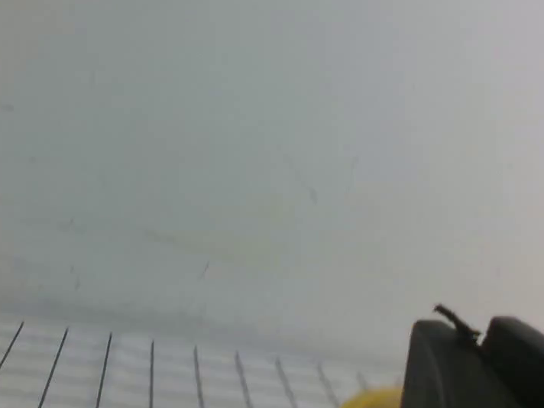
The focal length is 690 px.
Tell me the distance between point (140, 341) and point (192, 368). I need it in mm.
70 mm or so.
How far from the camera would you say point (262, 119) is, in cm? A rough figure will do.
Looks like 70 cm.
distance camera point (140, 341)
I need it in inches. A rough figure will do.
Maybe 29 in.
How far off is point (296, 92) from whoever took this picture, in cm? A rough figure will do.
Its depth is about 70 cm.
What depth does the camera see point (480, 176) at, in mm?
Approximately 765 mm.
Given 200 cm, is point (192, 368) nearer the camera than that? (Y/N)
Y
